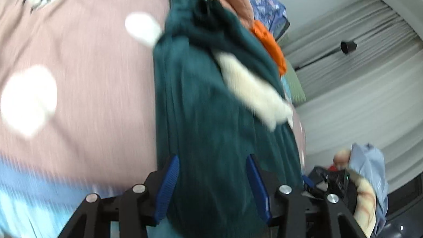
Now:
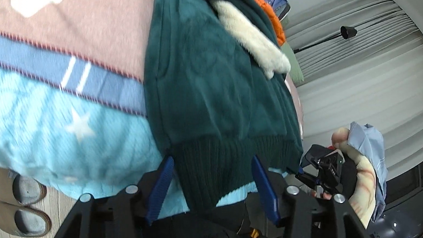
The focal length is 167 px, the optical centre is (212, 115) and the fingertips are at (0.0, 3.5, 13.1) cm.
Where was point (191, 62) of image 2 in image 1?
[198, 155]
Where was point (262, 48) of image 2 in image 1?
[265, 104]
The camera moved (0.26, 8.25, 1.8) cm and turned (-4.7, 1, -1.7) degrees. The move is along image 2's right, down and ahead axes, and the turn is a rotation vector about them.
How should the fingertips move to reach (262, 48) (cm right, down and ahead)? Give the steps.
Same point in image 1: (265, 104)
Lens distortion: too large to triangulate
Estimated depth ≈ 27.9 cm
Right of the camera ≈ 9.3 cm
Down from the camera ≈ -12.2 cm
From the fingertips = (right, down, depth) − fingertips = (9.3, -12.2, 27.9) − (0.0, 3.5, 13.1) = (9.3, -15.7, 14.8) cm
Would closing now pinch that exact spot? no
